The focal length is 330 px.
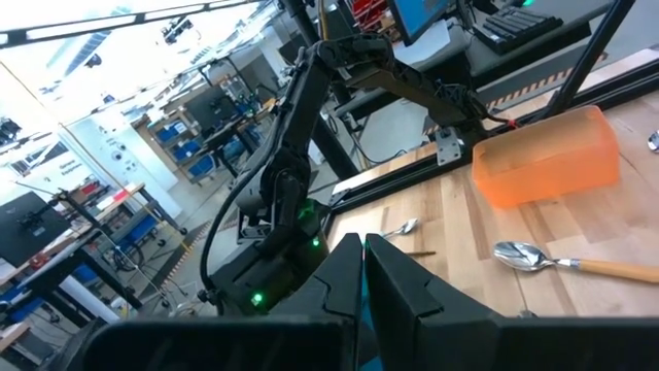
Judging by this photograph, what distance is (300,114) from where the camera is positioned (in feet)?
1.20

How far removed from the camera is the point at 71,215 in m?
2.98

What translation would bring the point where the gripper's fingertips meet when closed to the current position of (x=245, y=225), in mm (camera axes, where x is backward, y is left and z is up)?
(-252, 104, -21)

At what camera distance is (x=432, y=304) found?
2.41 inches

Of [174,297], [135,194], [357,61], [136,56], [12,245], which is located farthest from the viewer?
[136,56]

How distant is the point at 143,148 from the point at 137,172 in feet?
1.37

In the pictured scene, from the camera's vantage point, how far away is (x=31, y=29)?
2.44m

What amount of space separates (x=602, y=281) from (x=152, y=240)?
5.12 meters

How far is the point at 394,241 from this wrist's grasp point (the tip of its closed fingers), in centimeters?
52.2

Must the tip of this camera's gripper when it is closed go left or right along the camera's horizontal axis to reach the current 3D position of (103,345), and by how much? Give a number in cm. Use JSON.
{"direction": "left", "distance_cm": 3.4}

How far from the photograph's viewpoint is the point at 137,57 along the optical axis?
16.084 feet

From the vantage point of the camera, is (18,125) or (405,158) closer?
(405,158)

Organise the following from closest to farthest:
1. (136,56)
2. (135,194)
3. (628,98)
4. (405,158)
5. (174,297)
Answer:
1. (628,98)
2. (405,158)
3. (174,297)
4. (135,194)
5. (136,56)

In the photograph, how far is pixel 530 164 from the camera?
0.47 metres

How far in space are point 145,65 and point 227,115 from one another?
174.7cm

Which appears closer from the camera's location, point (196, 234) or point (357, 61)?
point (357, 61)

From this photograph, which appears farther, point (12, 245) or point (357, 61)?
point (12, 245)

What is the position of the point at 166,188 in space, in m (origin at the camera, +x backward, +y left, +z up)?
(-5.404, 2.703, 0.007)

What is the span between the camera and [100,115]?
16.299 ft

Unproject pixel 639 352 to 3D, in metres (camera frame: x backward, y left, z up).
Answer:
(-0.036, -0.033, -0.018)

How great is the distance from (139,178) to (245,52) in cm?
257.9

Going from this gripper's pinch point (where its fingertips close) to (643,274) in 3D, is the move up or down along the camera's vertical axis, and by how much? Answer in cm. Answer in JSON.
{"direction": "down", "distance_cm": 6.7}

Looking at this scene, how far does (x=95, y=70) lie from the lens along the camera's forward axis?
15.290ft

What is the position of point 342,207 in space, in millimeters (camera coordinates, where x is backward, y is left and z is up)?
(-821, -24, -47)

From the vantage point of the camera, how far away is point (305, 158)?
358mm

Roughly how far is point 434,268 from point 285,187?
0.30m

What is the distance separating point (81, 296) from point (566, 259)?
3759 mm
